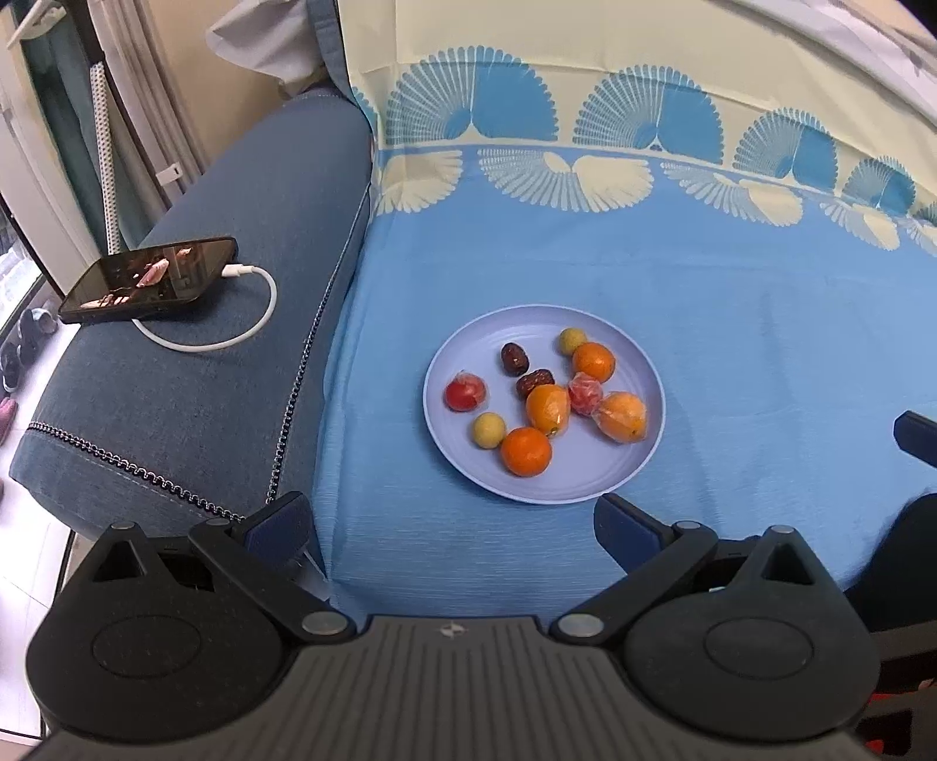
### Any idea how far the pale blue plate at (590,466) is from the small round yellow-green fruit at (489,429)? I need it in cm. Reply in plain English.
From the pale blue plate at (590,466) to the small round yellow-green fruit at (489,429) it is 8.4 cm.

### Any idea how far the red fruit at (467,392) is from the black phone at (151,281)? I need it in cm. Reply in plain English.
From the red fruit at (467,392) to the black phone at (151,281) it is 26.1 cm.

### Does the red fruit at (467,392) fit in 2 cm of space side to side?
Nope.

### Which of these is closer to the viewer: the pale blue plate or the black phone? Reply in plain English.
In this photo, of the pale blue plate and the black phone, the one closer to the camera is the black phone.

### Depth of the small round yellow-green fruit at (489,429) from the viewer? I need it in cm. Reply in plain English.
The distance from the camera to the small round yellow-green fruit at (489,429) is 33.2 cm.

